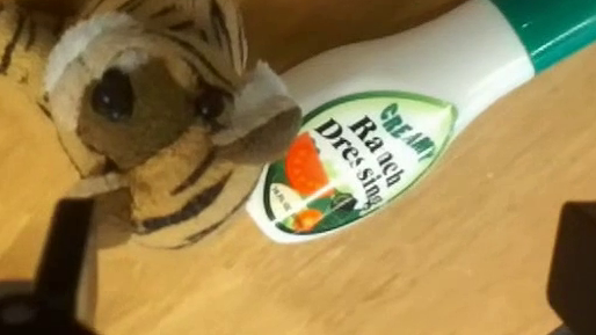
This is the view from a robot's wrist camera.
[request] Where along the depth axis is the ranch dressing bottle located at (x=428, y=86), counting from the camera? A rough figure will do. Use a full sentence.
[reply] In camera coordinates, the ranch dressing bottle located at (x=428, y=86) has a depth of 29 cm.
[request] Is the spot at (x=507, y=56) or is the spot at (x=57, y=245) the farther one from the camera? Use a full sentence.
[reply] Of the spot at (x=507, y=56) and the spot at (x=57, y=245), the more distant from the viewpoint is the spot at (x=507, y=56).
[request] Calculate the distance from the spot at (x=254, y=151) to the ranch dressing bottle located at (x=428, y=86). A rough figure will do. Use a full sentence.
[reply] The vector from the spot at (x=254, y=151) to the ranch dressing bottle located at (x=428, y=86) has a length of 11 cm.
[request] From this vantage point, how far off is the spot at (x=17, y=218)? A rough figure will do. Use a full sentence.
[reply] The distance from the camera to the spot at (x=17, y=218) is 33 cm.
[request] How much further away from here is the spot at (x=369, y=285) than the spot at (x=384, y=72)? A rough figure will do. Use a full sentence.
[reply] The spot at (x=369, y=285) is farther from the camera than the spot at (x=384, y=72) by 9 cm.
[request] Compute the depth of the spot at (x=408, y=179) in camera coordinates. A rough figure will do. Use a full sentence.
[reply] The spot at (x=408, y=179) has a depth from the camera of 31 cm.
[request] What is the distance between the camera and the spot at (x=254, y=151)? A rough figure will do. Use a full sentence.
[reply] In camera coordinates, the spot at (x=254, y=151) has a depth of 20 cm.
